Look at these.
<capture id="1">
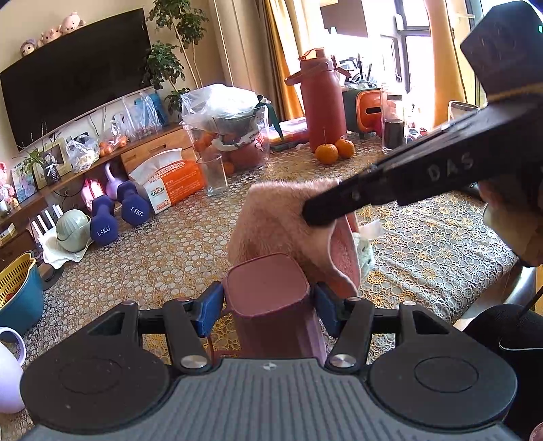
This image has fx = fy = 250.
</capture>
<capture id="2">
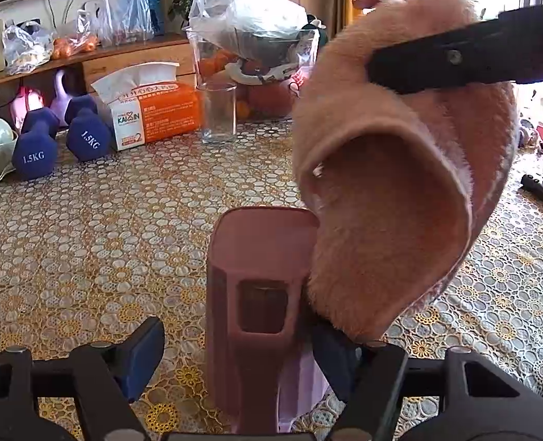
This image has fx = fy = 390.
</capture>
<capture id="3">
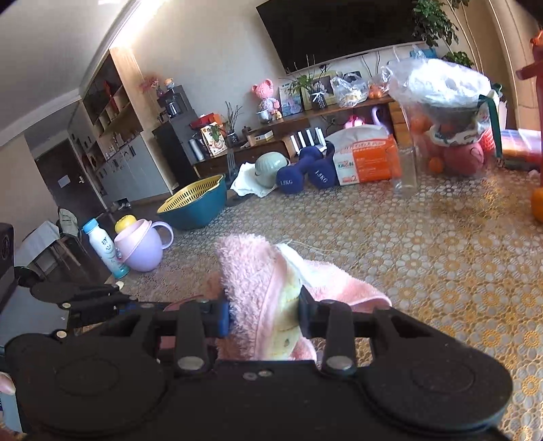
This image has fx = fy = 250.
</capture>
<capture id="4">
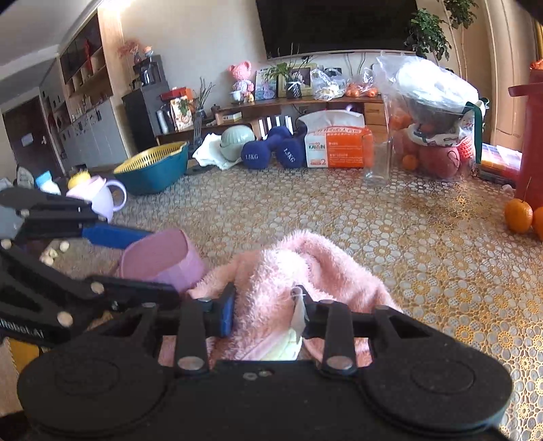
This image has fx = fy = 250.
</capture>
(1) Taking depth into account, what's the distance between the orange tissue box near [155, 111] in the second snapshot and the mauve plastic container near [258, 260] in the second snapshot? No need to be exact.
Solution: 42cm
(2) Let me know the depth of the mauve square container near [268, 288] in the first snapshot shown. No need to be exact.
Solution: 14cm
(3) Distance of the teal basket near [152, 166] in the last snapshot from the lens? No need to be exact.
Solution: 47cm
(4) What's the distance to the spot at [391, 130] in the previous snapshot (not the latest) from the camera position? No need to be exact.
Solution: 142cm
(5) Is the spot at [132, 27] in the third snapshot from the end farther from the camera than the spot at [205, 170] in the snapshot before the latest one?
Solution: no
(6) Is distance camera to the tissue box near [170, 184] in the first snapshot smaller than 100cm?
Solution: yes
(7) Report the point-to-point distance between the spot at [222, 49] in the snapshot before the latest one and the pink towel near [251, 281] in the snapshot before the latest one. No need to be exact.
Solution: 253cm
